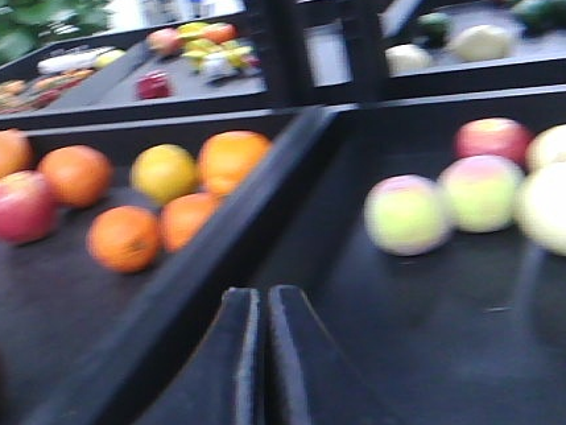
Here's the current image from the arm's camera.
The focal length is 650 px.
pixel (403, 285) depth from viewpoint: 62cm
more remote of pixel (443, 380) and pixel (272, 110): Pixel (272, 110)
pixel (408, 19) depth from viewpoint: 127cm
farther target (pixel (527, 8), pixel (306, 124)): Pixel (527, 8)
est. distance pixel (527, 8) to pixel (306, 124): 60cm
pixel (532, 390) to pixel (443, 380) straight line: 6cm
